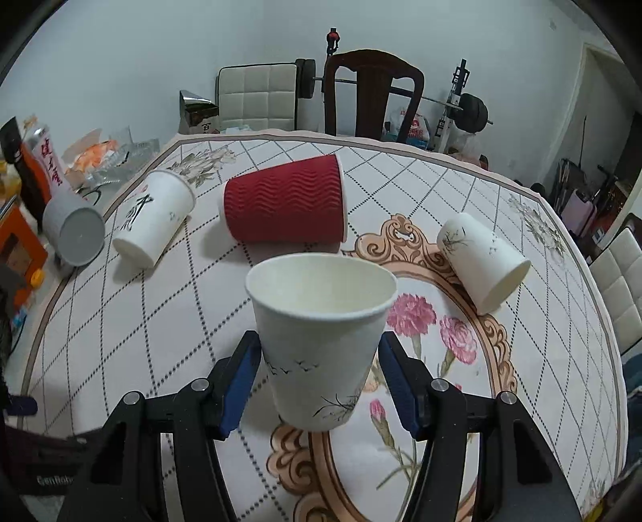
Pixel (357, 121) lies at roughly 35.4 in from the camera.
Judging by eye, pixel (306, 83) is 53.3 in from the camera.
Relative to the camera, pixel (174, 313) sits at a depth of 7.4 in.
The camera is separated from pixel (457, 381) by 6.6 in.
Pixel (132, 178) lies at roughly 12.9 in from the camera.
